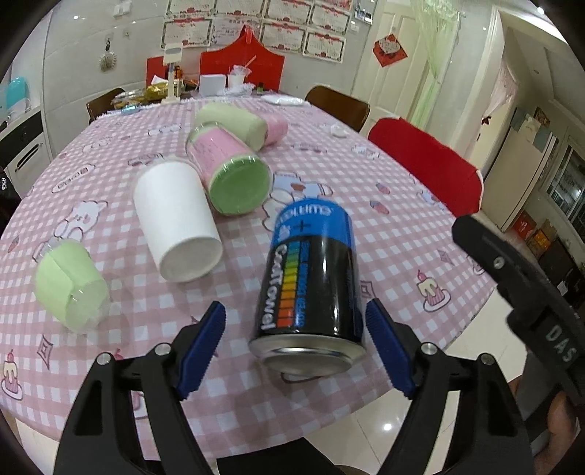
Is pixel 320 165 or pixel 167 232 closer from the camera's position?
pixel 167 232

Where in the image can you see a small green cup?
(71, 281)

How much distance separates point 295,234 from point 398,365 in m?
0.099

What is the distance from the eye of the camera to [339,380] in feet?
0.447

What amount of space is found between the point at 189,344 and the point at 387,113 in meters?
2.482

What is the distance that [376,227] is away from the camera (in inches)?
10.63

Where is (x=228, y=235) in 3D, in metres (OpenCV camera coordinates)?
(-0.064, -0.009, 0.213)

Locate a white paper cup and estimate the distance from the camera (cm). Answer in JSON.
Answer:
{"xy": [175, 222], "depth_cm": 13.9}

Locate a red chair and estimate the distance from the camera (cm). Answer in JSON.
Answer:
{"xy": [424, 165], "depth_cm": 58.4}

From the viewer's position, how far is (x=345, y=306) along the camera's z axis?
0.112m

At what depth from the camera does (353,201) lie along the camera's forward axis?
11.88 inches

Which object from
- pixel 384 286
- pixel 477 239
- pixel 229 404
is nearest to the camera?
pixel 477 239

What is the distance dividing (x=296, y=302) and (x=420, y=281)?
0.176 metres

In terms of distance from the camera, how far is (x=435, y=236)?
0.289 metres

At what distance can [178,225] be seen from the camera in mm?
138

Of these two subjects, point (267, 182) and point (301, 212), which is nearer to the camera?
point (301, 212)

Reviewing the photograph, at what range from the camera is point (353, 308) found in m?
0.115

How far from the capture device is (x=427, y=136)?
0.560 metres

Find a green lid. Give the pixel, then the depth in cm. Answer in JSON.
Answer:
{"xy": [230, 175], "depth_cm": 19.3}

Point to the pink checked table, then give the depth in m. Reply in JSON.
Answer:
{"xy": [402, 219], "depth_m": 0.297}

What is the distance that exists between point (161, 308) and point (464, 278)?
0.343m

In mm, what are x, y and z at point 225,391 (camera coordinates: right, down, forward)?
(-44, 94, 118)
